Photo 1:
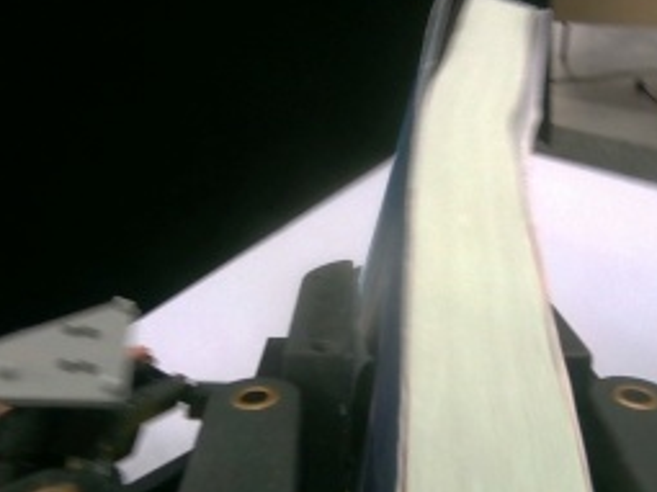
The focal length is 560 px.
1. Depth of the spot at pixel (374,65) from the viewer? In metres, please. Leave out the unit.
1.48
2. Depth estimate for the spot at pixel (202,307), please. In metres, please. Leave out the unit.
0.50
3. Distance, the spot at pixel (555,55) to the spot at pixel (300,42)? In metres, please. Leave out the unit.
1.44
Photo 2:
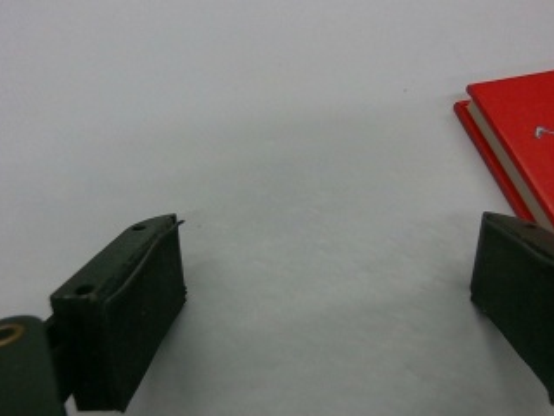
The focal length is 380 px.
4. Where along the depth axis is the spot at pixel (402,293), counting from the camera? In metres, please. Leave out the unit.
0.10
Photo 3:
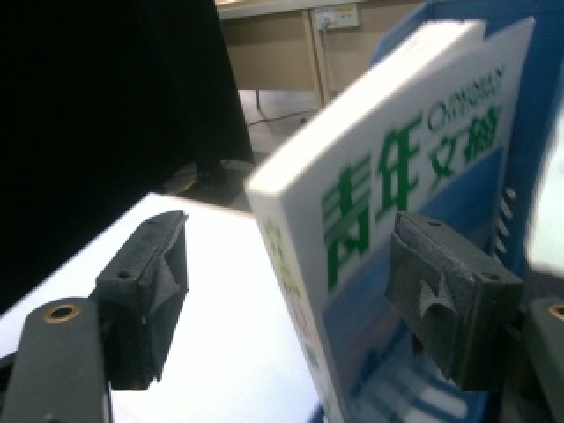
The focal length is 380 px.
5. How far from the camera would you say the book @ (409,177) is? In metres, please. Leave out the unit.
0.21
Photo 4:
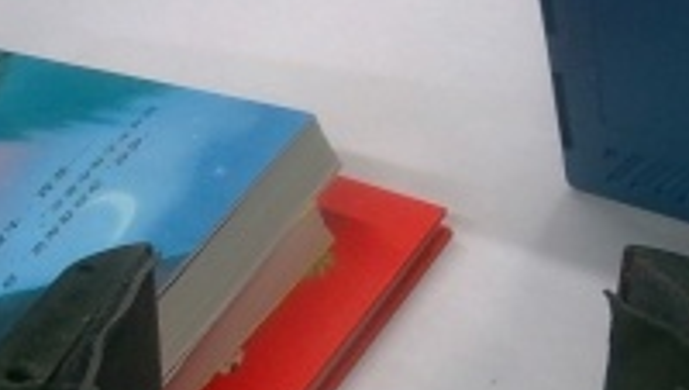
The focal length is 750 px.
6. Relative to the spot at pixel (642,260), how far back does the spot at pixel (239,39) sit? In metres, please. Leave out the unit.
0.24
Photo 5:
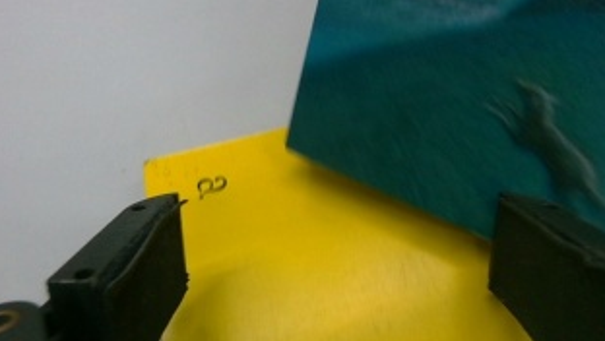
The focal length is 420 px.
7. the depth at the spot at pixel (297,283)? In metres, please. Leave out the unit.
0.13
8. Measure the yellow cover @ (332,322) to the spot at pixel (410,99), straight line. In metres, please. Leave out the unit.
0.07
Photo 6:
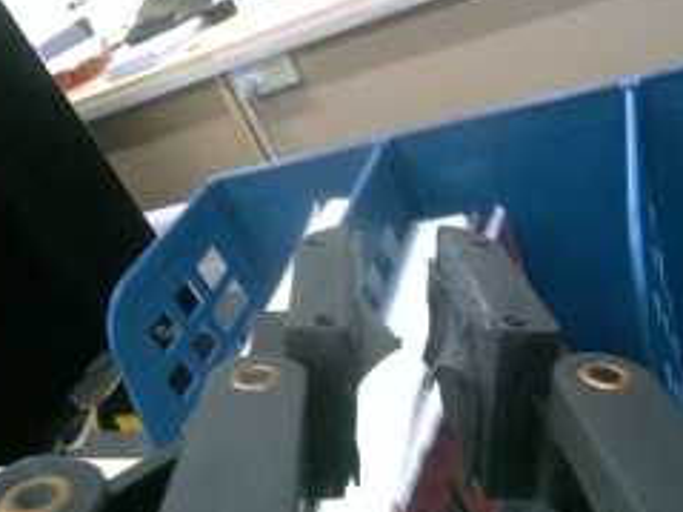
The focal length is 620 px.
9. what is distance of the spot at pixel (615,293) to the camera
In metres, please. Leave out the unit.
0.23
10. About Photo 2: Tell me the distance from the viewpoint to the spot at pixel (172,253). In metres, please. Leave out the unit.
0.09
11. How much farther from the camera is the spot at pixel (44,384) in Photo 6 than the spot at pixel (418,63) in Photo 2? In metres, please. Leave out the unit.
1.43
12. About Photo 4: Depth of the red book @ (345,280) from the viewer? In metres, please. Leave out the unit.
0.20
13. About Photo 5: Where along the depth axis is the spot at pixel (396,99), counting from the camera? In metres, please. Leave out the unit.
0.13
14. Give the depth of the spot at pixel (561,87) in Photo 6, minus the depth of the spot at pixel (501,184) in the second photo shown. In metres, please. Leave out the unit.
1.24
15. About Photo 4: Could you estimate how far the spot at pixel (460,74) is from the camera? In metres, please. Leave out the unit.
0.27
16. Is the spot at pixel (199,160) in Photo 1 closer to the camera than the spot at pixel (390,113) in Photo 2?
No
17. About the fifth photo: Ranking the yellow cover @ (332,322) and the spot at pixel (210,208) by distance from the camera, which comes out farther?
spot at pixel (210,208)
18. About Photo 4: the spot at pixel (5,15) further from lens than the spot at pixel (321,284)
Yes
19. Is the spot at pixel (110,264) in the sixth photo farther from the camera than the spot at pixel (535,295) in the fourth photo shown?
Yes
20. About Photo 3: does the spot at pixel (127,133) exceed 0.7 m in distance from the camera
Yes
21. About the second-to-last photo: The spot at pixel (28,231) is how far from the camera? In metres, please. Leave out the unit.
0.15
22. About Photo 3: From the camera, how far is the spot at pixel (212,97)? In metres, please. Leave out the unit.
1.50
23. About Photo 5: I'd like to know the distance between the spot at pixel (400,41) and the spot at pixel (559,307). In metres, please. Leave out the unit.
0.09
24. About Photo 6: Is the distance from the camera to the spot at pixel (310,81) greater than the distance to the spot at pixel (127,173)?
No
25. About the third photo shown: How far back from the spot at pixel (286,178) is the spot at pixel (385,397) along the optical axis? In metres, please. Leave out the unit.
0.13
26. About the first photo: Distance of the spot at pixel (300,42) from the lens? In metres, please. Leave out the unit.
1.34
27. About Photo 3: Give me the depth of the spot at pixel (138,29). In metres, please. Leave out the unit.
1.40
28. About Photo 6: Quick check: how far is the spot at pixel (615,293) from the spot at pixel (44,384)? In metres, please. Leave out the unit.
1.61
